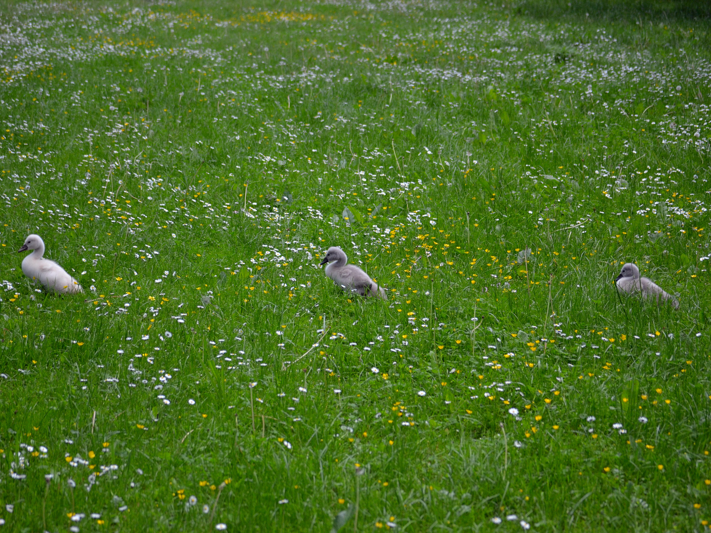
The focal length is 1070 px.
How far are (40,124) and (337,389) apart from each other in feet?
45.6

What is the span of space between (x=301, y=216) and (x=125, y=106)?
898 cm

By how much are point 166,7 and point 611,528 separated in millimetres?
46427

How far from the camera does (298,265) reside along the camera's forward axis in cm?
1426

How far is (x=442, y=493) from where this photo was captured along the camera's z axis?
7354 mm

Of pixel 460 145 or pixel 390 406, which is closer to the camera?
pixel 390 406

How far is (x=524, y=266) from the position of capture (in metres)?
14.1

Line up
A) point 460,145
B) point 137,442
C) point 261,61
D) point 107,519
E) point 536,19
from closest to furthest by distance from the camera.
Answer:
point 107,519, point 137,442, point 460,145, point 261,61, point 536,19

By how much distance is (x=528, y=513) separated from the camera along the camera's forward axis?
23.2 ft

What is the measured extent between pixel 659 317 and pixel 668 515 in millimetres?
4236

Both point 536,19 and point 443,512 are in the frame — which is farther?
point 536,19

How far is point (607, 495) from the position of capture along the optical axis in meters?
7.35

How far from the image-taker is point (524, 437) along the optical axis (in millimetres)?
8396

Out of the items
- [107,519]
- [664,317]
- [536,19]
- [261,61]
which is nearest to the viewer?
[107,519]

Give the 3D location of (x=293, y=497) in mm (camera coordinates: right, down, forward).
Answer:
(-421, 1560, 7229)

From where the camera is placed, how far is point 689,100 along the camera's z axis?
81.1ft

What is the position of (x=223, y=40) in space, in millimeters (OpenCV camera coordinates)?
(-4673, -8022, 38027)

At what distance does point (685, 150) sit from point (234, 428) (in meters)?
14.2

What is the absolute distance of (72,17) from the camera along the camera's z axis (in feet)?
138

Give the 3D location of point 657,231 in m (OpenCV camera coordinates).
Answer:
(4.39, -0.51, 15.66)

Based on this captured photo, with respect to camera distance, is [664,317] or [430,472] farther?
[664,317]

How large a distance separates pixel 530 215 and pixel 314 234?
3458 mm

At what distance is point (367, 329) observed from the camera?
1132 centimetres
